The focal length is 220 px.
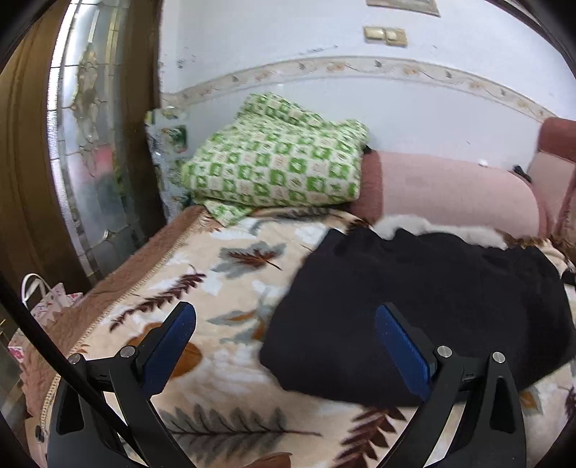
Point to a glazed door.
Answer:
(94,144)

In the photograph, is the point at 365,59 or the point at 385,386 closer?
the point at 385,386

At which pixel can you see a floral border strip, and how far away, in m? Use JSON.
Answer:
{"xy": [396, 68], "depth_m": 0.562}

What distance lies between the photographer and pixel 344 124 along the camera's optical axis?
646 mm

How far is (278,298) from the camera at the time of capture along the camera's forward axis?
0.340m

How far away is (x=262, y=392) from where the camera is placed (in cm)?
19.4

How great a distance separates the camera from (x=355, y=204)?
0.561 m

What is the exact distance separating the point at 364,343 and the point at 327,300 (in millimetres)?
60

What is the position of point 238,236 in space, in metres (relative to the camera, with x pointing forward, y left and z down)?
(0.531, 0.116, -0.009)

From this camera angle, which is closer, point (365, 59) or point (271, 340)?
point (271, 340)

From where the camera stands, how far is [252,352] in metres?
0.240

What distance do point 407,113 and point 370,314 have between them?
2.578 ft

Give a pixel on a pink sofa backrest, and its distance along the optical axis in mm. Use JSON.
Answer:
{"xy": [450, 191], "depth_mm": 473}

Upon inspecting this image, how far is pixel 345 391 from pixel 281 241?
0.367 meters

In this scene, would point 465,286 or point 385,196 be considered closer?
point 465,286

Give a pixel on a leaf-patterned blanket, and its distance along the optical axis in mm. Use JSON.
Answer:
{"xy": [202, 274], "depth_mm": 413}

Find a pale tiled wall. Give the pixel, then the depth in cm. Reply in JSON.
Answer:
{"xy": [360, 101], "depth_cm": 66.7}

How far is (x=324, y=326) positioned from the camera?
0.196m

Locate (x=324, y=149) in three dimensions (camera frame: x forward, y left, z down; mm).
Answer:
(473, -86, -207)

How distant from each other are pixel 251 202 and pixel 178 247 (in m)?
0.226

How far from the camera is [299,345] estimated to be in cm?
19.0

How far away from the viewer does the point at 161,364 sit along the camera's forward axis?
0.069 metres
